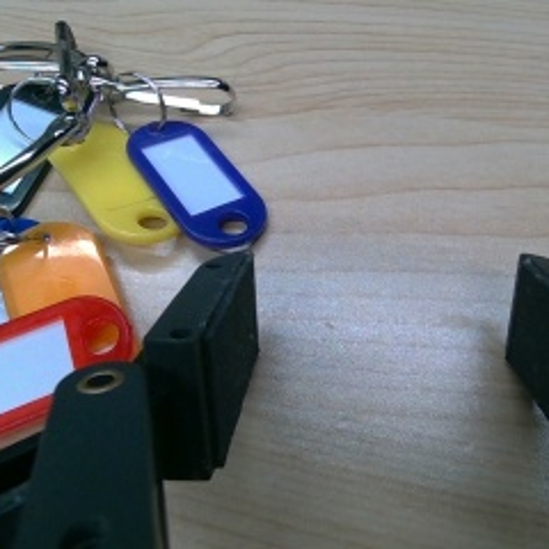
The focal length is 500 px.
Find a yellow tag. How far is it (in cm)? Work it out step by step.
Position in the image: (110, 186)
Endpoints: (87, 212), (140, 176)
Size in the image = √((140 - 87)² + (212 - 176)²) = 64 px
Physical size ≈ 1.5 cm
Distance from the camera = focal length × physical size / size in the image = 500 × 1.5 / 64 = 11.7 cm
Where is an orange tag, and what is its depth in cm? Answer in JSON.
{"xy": [53, 268], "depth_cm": 10.9}
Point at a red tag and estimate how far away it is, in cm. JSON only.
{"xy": [5, 374], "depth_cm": 9.6}
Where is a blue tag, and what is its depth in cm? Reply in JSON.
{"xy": [193, 186], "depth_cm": 12.3}
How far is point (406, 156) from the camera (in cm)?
13.5
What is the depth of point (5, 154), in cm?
12.6
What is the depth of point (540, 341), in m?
0.083
